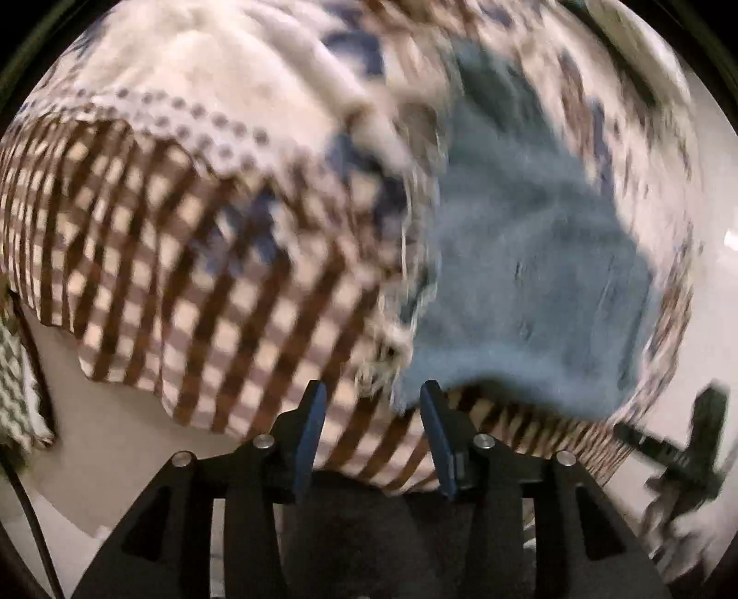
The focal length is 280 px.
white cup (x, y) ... white cup not visible
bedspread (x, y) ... (207, 115)
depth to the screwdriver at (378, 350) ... not in frame
